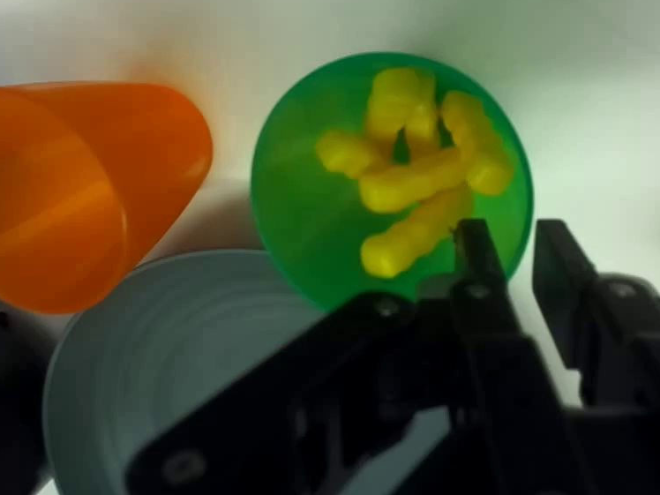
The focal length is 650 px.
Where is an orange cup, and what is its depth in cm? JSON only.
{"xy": [66, 164], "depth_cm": 26.6}
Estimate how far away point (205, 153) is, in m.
0.27
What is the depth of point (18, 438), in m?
0.31
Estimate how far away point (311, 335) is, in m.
0.11
